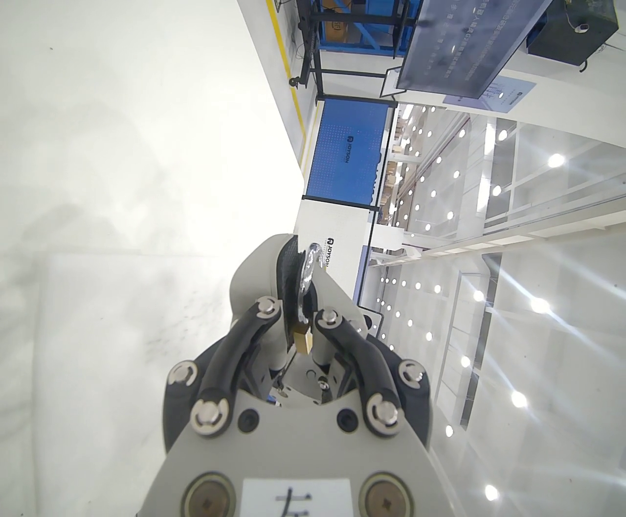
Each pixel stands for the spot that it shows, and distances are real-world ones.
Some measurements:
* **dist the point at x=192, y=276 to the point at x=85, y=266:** 0.12 m
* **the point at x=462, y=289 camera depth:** 5.50 m
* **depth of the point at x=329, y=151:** 3.31 m
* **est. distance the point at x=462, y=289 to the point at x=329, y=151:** 4.67 m
